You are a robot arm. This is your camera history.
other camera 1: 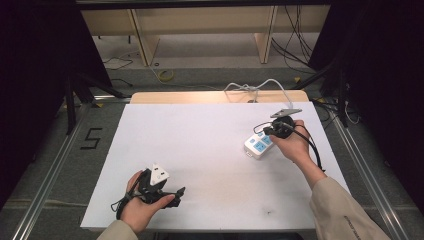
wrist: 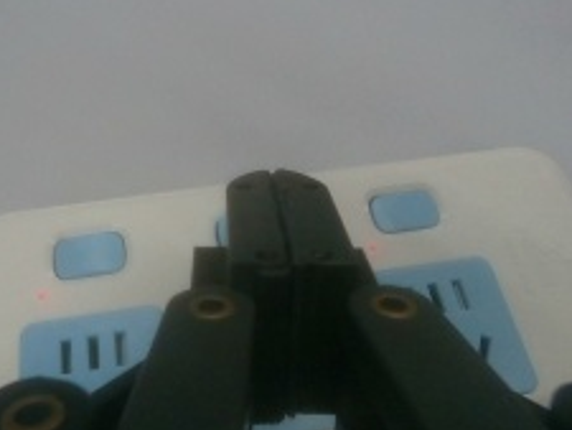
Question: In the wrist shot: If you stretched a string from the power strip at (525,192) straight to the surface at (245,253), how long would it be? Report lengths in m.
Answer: 0.109 meters

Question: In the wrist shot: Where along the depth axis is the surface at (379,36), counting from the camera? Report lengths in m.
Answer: 0.224 meters

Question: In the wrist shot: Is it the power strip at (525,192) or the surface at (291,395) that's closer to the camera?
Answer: The surface at (291,395)

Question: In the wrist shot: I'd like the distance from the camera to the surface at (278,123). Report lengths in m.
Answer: 0.200 meters

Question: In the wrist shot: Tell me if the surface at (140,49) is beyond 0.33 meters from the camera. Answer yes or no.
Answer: No

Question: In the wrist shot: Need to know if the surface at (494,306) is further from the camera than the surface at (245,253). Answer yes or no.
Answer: Yes

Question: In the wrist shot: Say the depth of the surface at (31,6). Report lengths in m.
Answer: 0.210 meters

